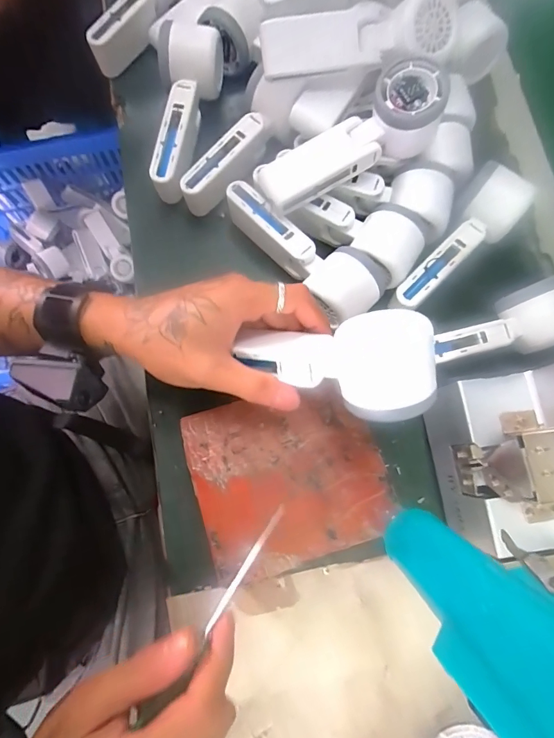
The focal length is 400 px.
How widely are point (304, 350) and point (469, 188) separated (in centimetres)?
23.0

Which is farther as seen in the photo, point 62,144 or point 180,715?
point 62,144

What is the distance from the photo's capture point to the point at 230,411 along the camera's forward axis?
0.316m

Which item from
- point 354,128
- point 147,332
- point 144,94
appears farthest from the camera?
point 144,94

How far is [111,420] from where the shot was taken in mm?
494

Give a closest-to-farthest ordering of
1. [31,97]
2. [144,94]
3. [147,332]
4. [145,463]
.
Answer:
1. [147,332]
2. [144,94]
3. [145,463]
4. [31,97]

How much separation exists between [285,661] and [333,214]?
1.218 ft

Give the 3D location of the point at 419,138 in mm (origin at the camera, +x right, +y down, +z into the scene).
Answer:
(127, -205, 354)

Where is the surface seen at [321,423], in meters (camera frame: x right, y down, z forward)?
(0.036, 0.044, 0.315)

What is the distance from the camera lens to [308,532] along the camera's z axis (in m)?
0.295

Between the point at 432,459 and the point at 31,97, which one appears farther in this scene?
the point at 31,97

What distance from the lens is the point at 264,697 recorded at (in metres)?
0.302

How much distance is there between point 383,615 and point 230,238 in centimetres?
37.1

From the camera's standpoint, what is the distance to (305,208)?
35.0 centimetres

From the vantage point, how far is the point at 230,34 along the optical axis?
380mm

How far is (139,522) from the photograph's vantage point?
0.470 m

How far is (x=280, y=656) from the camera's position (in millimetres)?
309

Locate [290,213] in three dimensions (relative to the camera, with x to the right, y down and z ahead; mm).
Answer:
(12, -137, 351)

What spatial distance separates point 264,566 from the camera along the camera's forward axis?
28.8cm

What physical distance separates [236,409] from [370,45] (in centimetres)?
32.3

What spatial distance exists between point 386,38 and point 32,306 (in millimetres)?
355

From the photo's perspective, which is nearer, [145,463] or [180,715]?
[180,715]

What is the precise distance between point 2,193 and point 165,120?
0.675 m
